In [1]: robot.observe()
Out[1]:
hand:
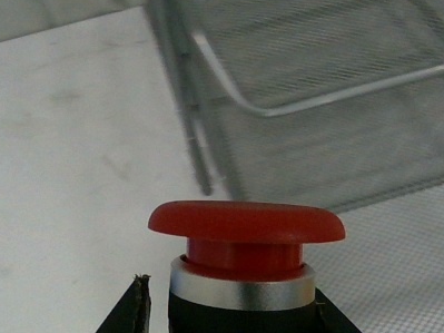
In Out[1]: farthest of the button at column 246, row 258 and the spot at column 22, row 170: spot at column 22, row 170
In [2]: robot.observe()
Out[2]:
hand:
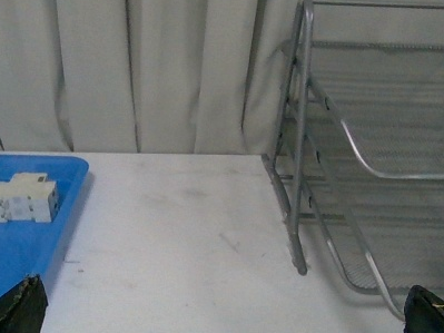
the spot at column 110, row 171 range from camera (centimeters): 69
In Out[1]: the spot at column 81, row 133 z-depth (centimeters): 45
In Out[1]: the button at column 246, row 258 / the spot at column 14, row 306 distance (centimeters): 34
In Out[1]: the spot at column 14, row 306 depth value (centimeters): 35
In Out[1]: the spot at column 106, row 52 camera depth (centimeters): 53
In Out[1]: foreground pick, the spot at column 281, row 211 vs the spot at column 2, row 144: spot at column 281, row 211
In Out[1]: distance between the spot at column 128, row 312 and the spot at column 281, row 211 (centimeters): 3
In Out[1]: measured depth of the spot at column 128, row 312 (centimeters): 8
